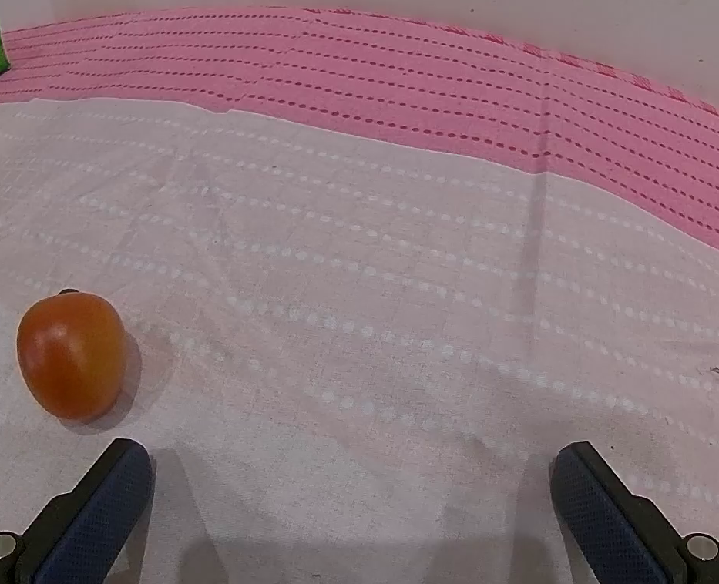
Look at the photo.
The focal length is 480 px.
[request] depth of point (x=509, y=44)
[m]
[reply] 0.267 m
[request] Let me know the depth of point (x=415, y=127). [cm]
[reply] 20.3 cm
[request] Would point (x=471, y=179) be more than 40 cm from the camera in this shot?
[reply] no
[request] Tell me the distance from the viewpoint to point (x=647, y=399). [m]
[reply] 0.122 m
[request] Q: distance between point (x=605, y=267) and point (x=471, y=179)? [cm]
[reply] 6.2 cm
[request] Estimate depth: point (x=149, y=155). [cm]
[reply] 19.0 cm
